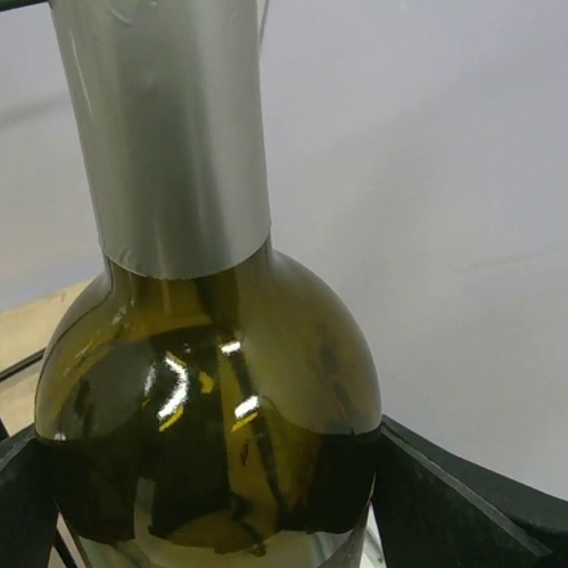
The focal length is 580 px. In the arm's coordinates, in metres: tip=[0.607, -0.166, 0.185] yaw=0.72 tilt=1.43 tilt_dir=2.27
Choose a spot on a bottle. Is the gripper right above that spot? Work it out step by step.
Bottle: at (209, 390)
Spot straight below the gripper: (216, 423)
Gap right in the image ≈ -0.007 m
Gap up in the image ≈ -0.018 m, after correcting for the viewing angle (in raw pixels, the point is above the landing spot)
Image right, in the arm's axes = (cos(yaw), sin(yaw)) = (cos(0.72), sin(0.72)) = (0.752, 0.659)
Image up, in the arm's axes = (-sin(yaw), cos(yaw)) = (-0.659, 0.752)
Move = gap right × image right + gap up × image up = -0.007 × (0.752, 0.659) + (-0.018) × (-0.659, 0.752) = (0.007, -0.018) m
New position = tip + move = (0.607, -0.166) + (0.007, -0.018) = (0.614, -0.184) m
Distance to move = √(0.007² + (-0.018)²) = 0.019 m
Lined up (within 0.02 m)? 0.019 < 0.02, so yes
